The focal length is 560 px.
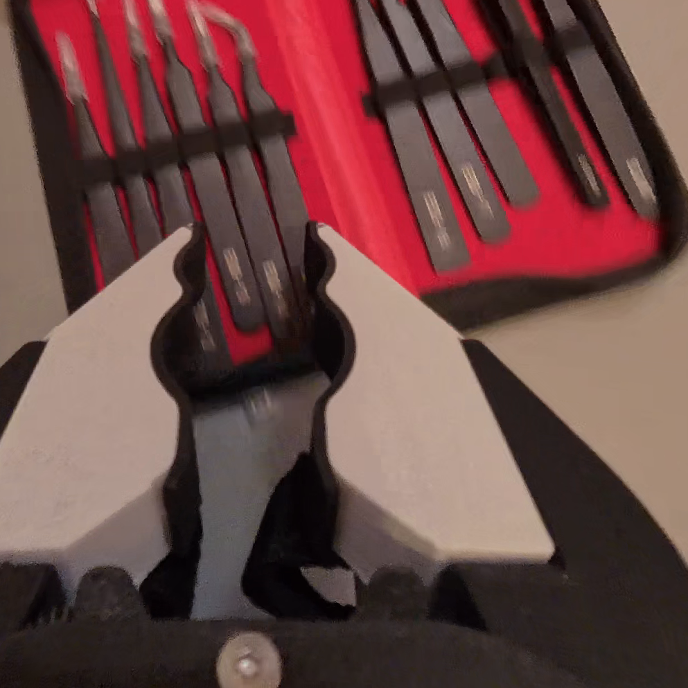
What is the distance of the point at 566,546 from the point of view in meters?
0.072

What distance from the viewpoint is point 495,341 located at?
0.587 feet

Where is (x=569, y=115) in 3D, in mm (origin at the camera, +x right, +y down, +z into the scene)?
(68, -72, 178)

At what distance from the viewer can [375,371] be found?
0.090 m

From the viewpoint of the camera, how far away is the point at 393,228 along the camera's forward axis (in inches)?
6.77

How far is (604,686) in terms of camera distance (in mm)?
61

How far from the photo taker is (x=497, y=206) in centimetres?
17.5

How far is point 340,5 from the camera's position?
0.580 ft

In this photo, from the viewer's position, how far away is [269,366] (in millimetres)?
163

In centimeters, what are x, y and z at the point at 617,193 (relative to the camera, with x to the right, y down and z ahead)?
(8.1, -4.7, 18.0)

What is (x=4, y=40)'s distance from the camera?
0.548 feet

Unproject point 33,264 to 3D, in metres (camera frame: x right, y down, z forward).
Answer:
(-0.100, -0.026, 0.163)
